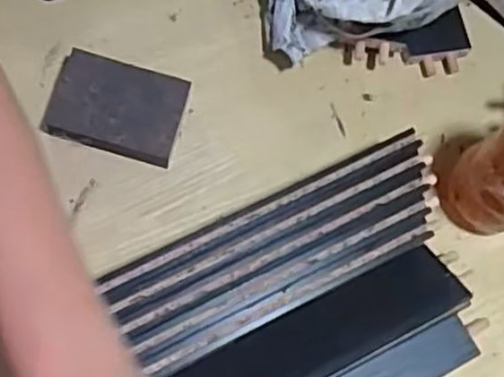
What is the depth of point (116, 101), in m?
0.532
